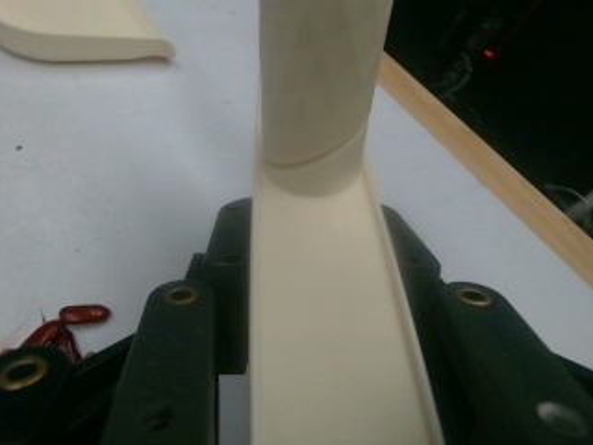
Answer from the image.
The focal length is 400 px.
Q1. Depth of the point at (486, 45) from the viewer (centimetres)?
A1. 162.9 cm

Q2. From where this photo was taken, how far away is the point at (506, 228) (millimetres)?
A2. 278 mm

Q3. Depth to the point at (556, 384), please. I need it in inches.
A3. 2.1 in

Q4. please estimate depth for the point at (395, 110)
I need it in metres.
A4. 0.327 m

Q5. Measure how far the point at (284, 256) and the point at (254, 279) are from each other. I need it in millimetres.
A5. 8 mm

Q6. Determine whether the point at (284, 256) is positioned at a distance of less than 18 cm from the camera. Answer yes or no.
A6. yes

